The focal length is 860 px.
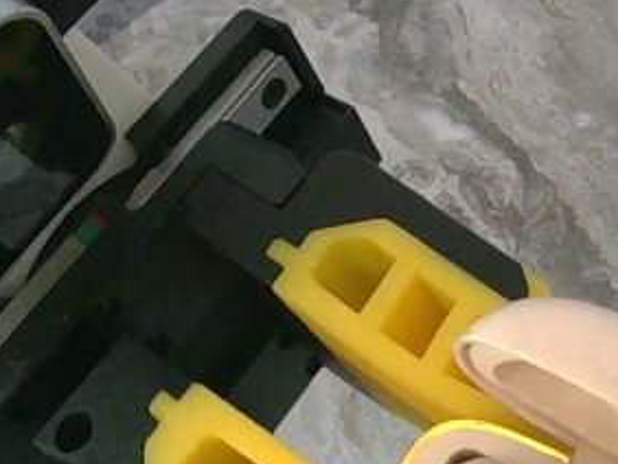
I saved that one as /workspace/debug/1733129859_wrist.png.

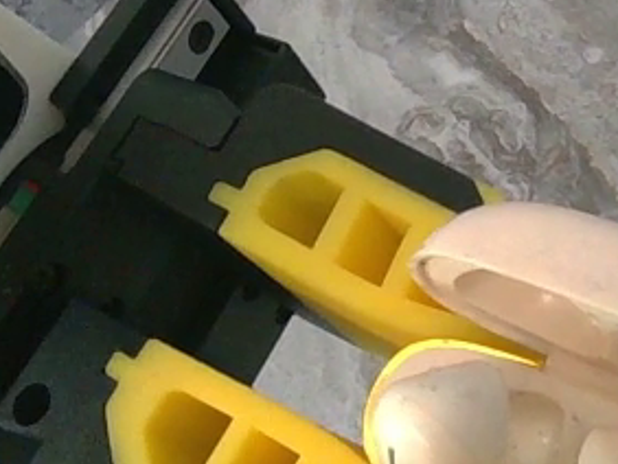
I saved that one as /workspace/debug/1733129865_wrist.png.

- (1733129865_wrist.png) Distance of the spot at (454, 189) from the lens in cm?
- Maybe 13.1cm.
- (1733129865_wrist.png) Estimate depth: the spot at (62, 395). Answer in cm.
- It's 13.5cm away.
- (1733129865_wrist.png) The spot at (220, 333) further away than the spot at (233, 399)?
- Yes
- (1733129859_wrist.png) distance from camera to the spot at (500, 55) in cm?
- Roughly 49.8cm from the viewpoint.
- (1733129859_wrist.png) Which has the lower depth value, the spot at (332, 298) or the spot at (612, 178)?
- The spot at (332, 298) is nearer.
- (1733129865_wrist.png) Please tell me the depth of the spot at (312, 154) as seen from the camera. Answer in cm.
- Estimated at 13.8cm.
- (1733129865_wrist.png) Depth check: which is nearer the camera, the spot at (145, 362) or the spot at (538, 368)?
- The closer one is the spot at (538, 368).
